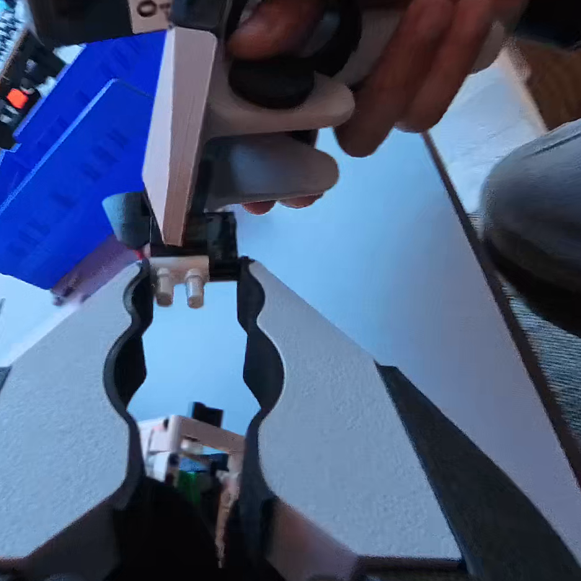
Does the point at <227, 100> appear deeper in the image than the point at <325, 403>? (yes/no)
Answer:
yes
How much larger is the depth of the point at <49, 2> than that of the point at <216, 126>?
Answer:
The camera's distance to the point at <49, 2> is greater than its distance to the point at <216, 126> by 6.2 centimetres.
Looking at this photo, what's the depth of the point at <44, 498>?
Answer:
The range from the camera to the point at <44, 498> is 6.4 centimetres.
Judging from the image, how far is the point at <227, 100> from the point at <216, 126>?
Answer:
Measured in 3D, the distance from the point at <227, 100> to the point at <216, 126> is 1.0 centimetres.
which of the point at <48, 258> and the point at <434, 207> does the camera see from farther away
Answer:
Looking at the point at <48, 258> and the point at <434, 207>, the one further back is the point at <48, 258>.
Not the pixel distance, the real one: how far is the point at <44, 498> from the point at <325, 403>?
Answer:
A straight line from the point at <44, 498> to the point at <325, 403> would be 4.8 centimetres long.
